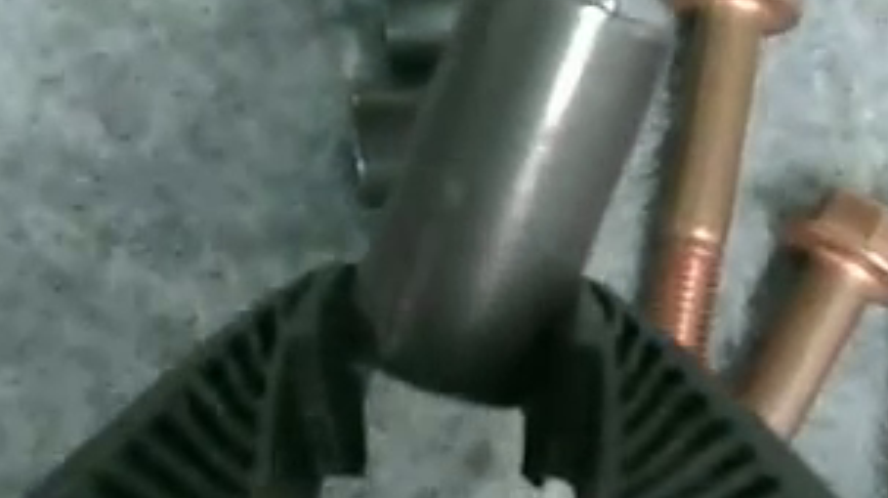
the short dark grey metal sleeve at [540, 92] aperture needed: 19 millimeters
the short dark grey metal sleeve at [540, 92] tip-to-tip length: 38 millimeters
